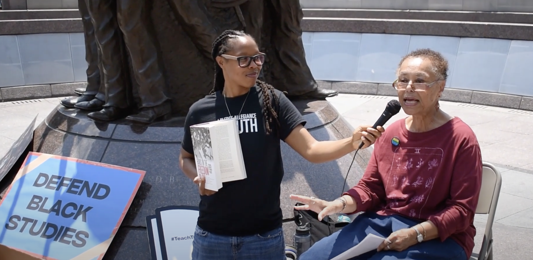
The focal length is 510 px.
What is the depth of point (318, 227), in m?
2.96
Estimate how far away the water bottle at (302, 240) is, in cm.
296.5
